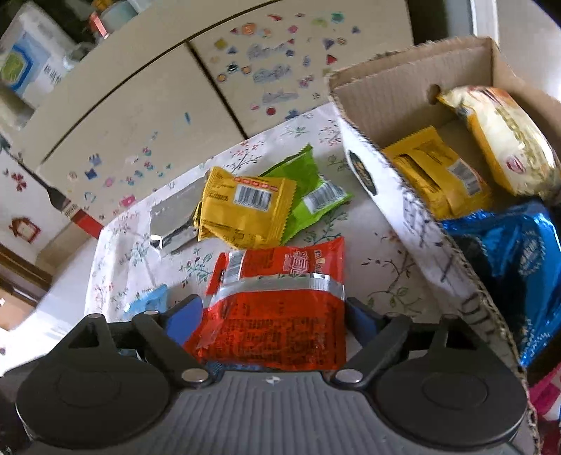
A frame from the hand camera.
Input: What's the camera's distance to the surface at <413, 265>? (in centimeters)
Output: Approximately 14.8 cm.
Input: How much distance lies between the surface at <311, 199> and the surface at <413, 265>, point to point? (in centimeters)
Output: Approximately 8.7 cm.
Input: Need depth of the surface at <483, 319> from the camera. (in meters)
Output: Approximately 0.071 m.
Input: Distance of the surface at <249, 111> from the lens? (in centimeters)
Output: Approximately 27.5 cm.
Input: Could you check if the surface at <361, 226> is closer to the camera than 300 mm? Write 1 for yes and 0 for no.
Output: 1
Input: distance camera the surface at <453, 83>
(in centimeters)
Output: Approximately 15.0 cm.
